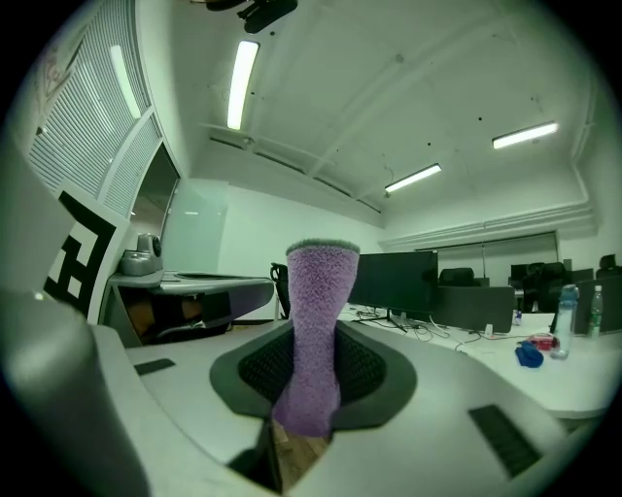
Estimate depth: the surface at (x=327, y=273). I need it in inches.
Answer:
3.8 in
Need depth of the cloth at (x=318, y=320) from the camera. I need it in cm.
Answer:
8.6 cm
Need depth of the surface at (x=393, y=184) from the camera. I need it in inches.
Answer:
103.6 in
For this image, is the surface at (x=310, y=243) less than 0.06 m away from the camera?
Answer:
no
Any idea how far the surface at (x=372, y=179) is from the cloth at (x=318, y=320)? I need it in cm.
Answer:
403.6 cm
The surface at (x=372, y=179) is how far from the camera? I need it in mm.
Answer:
3377 mm
